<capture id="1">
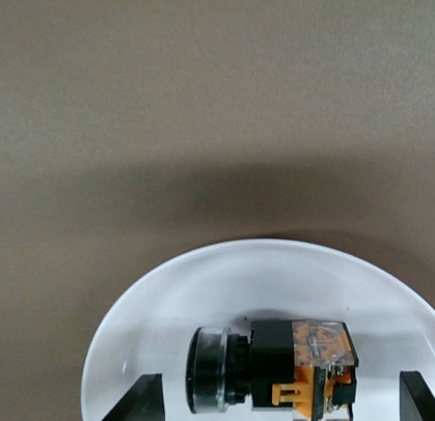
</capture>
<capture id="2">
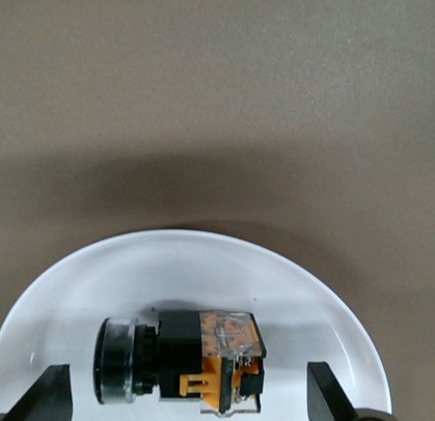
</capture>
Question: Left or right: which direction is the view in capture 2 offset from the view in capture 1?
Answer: right

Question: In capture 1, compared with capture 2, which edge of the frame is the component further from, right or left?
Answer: left

